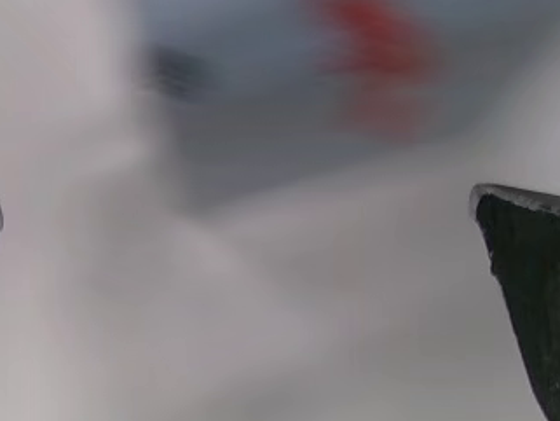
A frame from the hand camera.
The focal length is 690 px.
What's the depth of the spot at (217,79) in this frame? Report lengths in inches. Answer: Roughly 3.9 in.
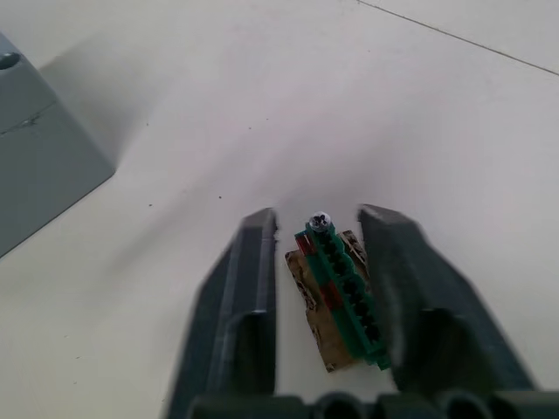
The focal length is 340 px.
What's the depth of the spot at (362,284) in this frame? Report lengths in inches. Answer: Roughly 4.0 in.
